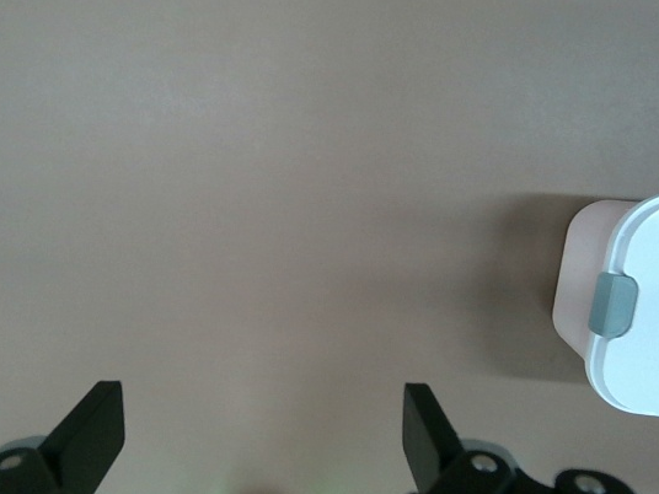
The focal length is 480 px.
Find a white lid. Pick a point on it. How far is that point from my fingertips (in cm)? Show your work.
Where the fingertips would meet: at (262, 408), depth ≈ 16.4 cm
White lid: at (635, 368), depth ≈ 48.7 cm
Ahead = object depth - fingertip depth = 48.7 - 16.4 = 32.3 cm
Right of the fingertips ≈ 36.3 cm
Down from the fingertips ≈ 8.1 cm
Distance = √(ahead² + right² + down²) = √(32.3² + 36.3² + 8.1²) = 49.3 cm
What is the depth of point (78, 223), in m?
0.642
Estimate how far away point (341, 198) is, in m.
0.623
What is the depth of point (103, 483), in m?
0.712
